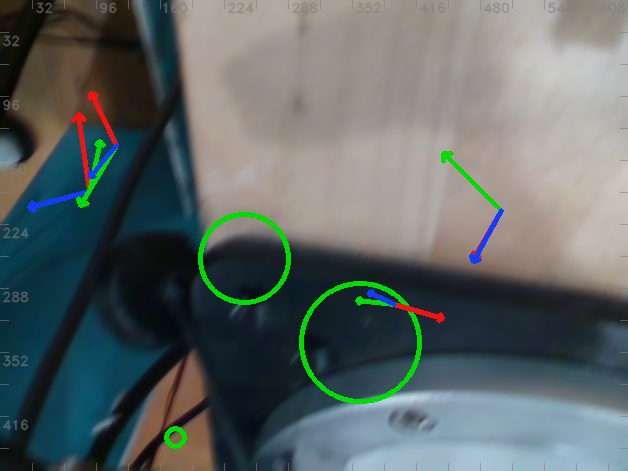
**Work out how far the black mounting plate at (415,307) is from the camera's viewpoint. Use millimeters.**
131 mm

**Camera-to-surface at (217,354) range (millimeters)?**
152 mm

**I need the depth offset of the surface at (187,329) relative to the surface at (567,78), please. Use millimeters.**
45 mm

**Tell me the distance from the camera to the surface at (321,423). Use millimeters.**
150 mm

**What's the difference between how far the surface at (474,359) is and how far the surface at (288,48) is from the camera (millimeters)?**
32 mm

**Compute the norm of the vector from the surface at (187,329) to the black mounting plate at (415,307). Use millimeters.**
45 mm

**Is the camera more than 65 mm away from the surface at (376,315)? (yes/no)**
yes

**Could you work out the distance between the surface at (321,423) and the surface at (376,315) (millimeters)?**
30 mm

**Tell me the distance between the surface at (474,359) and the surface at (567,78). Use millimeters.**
56 mm

